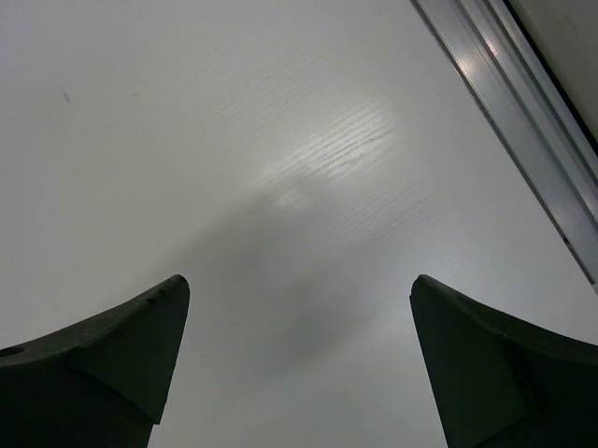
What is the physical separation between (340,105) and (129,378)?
25.5 cm

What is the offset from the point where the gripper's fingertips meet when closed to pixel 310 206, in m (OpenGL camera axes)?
(0.008, 0.040, -0.157)

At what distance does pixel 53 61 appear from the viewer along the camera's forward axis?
0.966ft

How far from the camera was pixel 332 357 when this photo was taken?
1.044 ft

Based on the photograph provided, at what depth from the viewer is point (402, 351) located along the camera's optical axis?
1.040 feet

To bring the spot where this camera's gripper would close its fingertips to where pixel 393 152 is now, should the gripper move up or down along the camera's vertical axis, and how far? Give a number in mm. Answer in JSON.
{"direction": "up", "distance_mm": 84}

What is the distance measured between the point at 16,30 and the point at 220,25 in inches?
6.45

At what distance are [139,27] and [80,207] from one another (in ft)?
0.509

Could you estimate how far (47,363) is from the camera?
6.6 cm

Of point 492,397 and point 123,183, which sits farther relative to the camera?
point 123,183

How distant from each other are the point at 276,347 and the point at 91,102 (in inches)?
10.10

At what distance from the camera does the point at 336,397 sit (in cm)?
32.2

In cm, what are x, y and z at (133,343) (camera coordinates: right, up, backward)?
(-4.6, -3.2, -9.9)

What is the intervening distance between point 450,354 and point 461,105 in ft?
0.811

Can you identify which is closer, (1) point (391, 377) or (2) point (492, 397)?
(2) point (492, 397)

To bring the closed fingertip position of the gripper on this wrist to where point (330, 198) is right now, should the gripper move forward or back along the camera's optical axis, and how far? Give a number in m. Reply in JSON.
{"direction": "forward", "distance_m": 0.156}

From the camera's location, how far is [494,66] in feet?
0.980

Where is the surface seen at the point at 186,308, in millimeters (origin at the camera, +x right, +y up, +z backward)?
(-46, -33, -145)

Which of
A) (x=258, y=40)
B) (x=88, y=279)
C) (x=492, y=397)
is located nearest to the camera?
(x=492, y=397)

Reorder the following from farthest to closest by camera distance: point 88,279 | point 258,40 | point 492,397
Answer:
point 88,279 → point 258,40 → point 492,397

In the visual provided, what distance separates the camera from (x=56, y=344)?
0.079 meters

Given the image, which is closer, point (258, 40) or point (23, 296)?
point (258, 40)

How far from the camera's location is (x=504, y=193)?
0.998 ft

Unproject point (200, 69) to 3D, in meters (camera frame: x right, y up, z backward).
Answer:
(-0.083, 0.127, -0.295)

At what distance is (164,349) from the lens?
12.1cm

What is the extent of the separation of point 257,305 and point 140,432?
21.1 centimetres

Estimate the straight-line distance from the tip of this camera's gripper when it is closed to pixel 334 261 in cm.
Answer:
16.4
